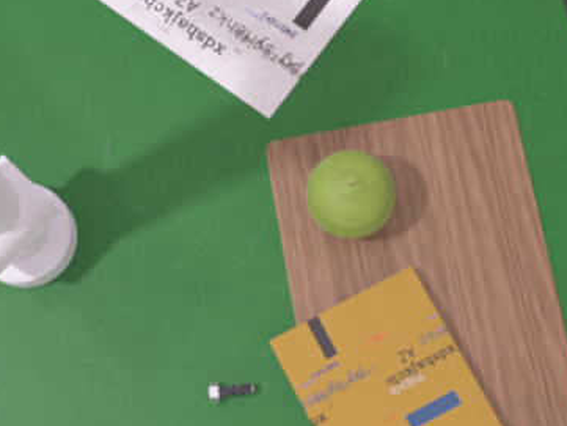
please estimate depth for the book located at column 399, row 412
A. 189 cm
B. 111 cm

B. 111 cm

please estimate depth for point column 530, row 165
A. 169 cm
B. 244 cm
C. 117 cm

C. 117 cm

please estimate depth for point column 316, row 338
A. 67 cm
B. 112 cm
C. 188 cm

B. 112 cm

